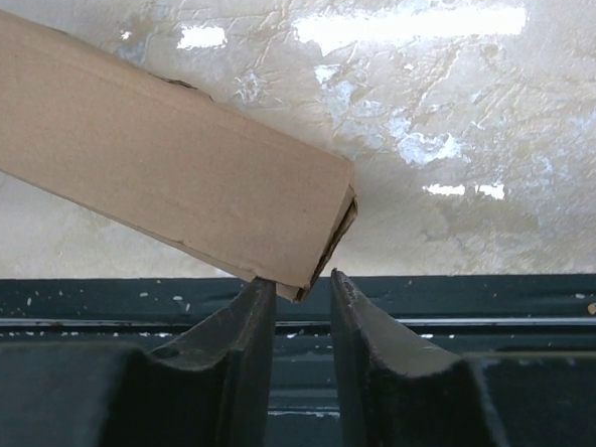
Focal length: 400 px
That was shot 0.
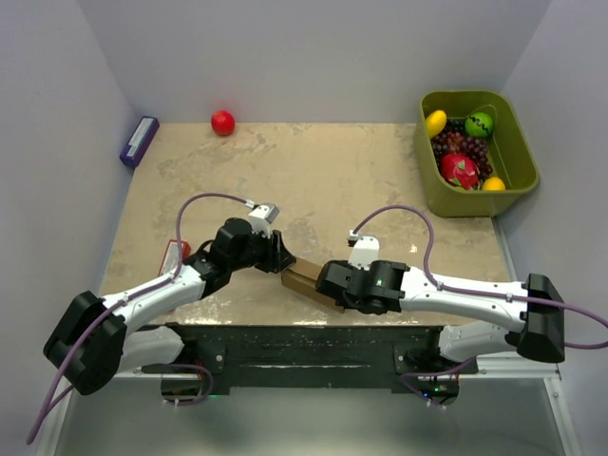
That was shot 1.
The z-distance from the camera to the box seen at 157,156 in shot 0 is 139 mm.
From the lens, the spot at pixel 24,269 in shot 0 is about 278 mm away.
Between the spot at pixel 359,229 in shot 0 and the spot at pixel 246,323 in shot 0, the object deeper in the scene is the spot at pixel 359,229 in shot 0.
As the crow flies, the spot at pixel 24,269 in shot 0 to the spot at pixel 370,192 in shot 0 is 244 mm.
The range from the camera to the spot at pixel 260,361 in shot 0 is 99 mm.
